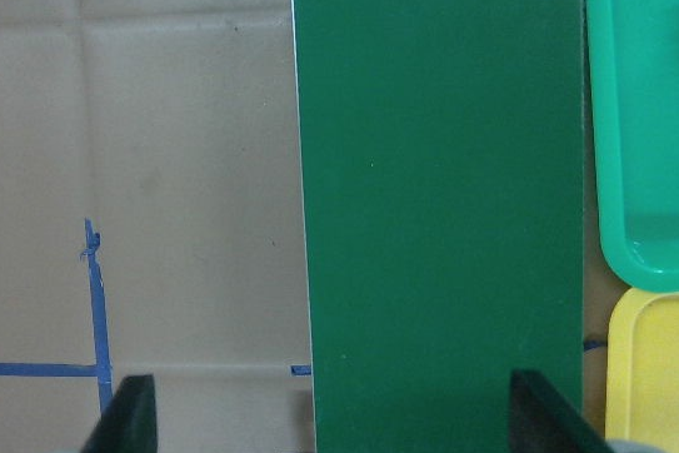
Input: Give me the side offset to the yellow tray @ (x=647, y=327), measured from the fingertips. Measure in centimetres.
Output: It comes to 22.2 cm right.
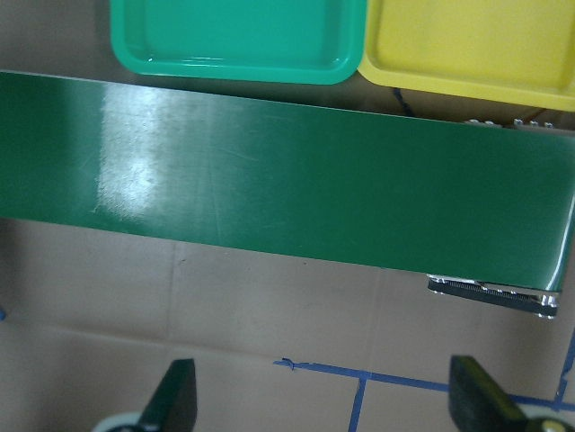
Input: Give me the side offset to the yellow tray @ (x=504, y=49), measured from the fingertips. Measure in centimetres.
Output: It comes to 21.6 cm right.
